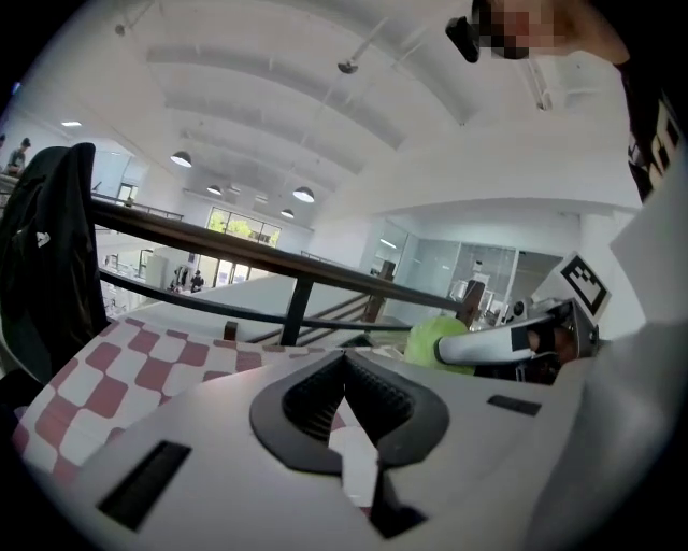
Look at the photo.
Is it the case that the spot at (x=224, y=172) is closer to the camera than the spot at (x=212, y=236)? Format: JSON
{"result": false}
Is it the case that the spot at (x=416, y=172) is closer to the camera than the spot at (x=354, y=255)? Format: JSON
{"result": true}
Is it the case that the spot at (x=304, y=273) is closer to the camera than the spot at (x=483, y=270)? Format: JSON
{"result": true}
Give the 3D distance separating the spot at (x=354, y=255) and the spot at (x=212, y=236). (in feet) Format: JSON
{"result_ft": 11.0}
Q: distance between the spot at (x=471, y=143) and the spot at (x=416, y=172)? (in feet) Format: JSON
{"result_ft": 3.0}
